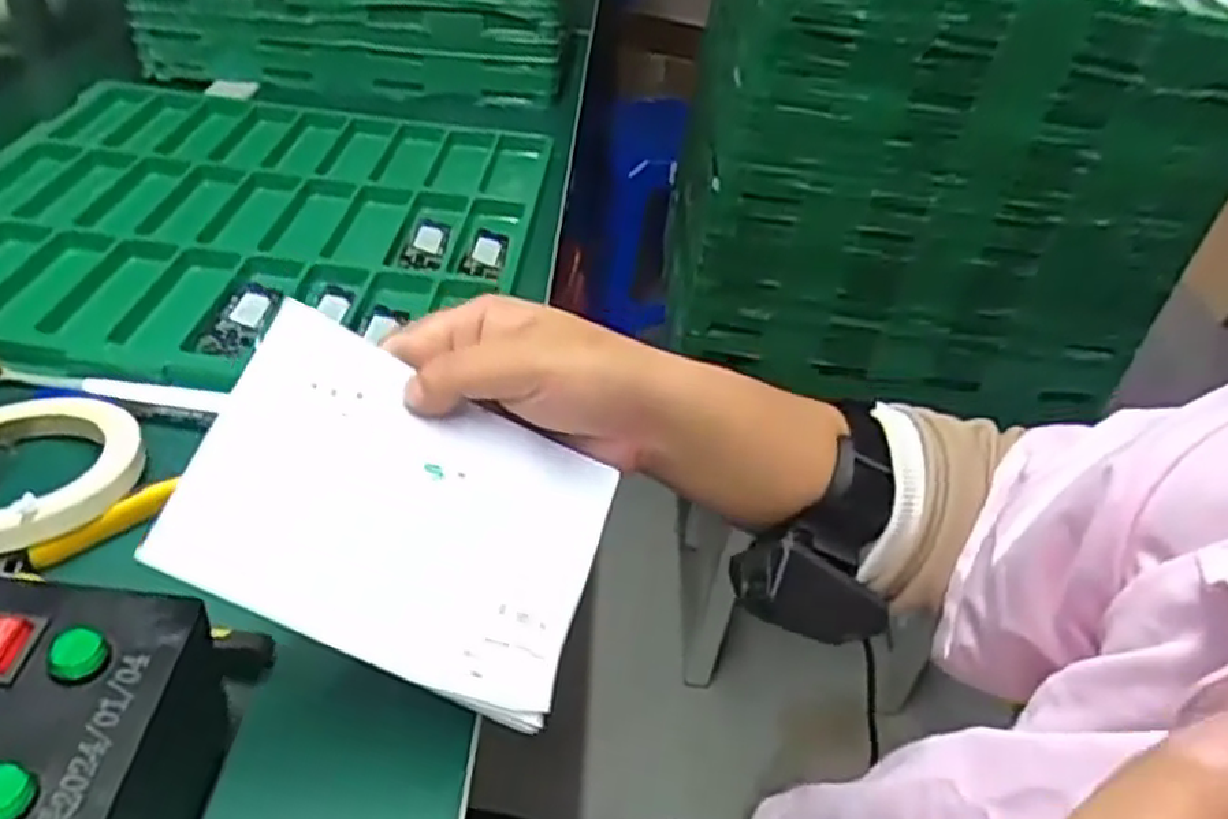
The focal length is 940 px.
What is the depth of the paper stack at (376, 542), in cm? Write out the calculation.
Edges: (201, 440), (572, 625)
True size ≈ 14.7 cm
Size in the image = √((572 - 201)² + (625 - 440)²) = 415 px
Depth = focal length · true size / size in the image = 940 · 14.7 / 415 = 33.3 cm
